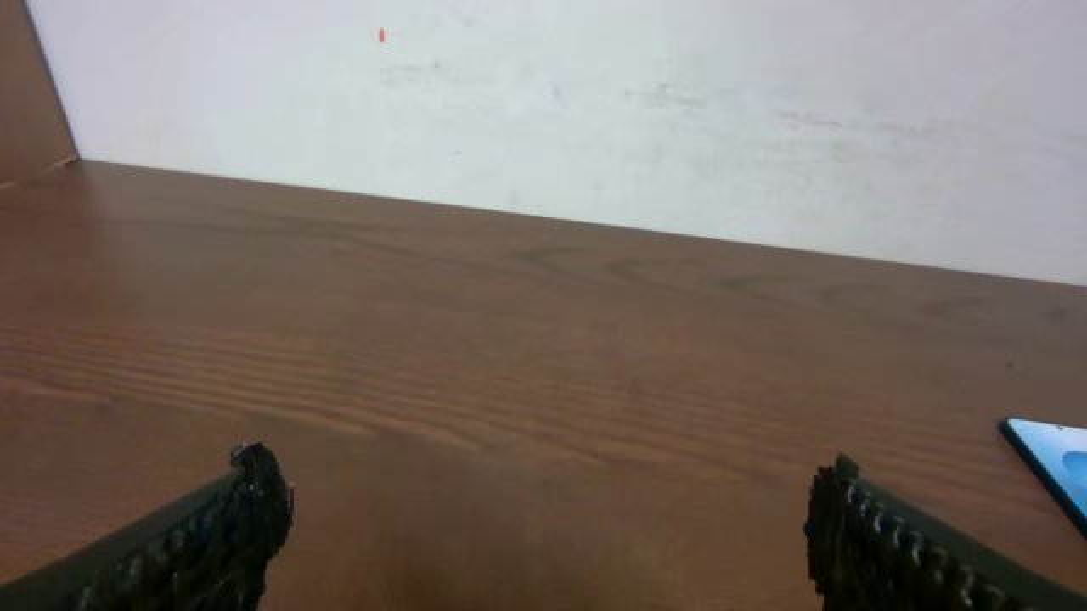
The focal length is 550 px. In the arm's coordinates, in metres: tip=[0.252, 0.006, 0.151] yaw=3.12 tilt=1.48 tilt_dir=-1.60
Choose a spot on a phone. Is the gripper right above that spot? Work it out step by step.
Phone: pixel (1050, 443)
Where the gripper would land: below the picture
Gap right in the picture ≈ 0.357 m
Gap up in the picture ≈ 0.204 m
Picture right, in the arm's axes = (cos(yaw), sin(yaw)) = (cos(3.12), sin(3.12)) = (-1.000, 0.022)
Picture up, in the arm's axes = (-sin(yaw), cos(yaw)) = (-0.022, -1.000)
Move = gap right * picture right + gap up * picture up = 0.357 * (-1.000, 0.022) + 0.204 * (-0.022, -1.000) = (-0.361, -0.196) m
Goal = tip + move = (0.252, 0.006) + (-0.361, -0.196) = (-0.109, -0.190) m
Length of the move = sqrt((-0.361)^2 + (-0.196)^2) = 0.411 m
Lined up (within 0.02 m)? 0.411 >= 0.02, so no
